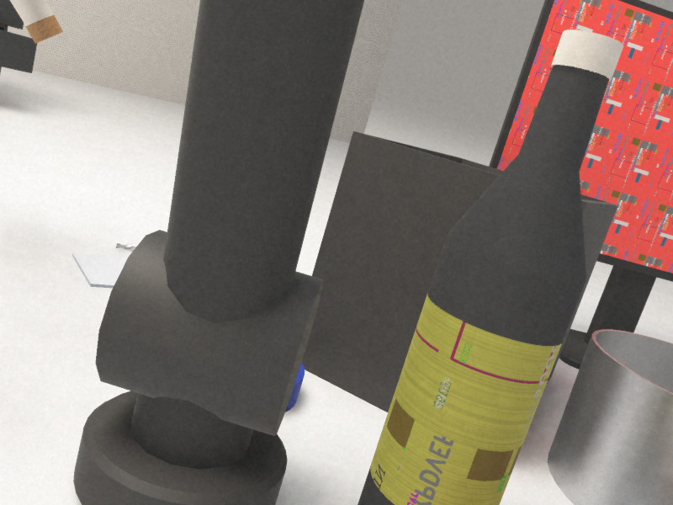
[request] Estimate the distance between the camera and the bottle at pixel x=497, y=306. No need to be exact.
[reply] It's about 31 cm away.
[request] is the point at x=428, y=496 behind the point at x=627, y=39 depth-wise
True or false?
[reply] false
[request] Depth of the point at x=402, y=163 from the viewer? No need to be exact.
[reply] It's about 52 cm away.
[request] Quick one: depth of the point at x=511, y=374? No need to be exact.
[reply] Around 31 cm.
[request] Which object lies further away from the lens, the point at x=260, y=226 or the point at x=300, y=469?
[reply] It would be the point at x=300, y=469.
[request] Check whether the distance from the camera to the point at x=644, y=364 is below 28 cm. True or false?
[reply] false
